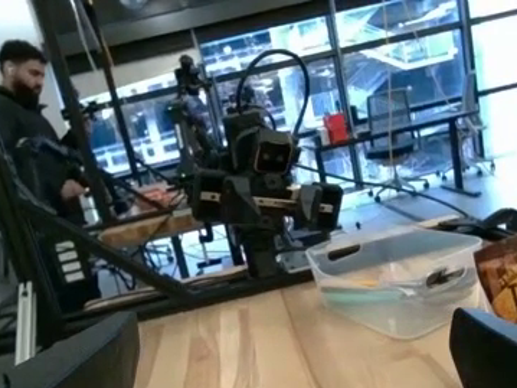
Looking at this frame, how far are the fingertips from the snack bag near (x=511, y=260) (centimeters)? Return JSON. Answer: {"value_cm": 34.0}
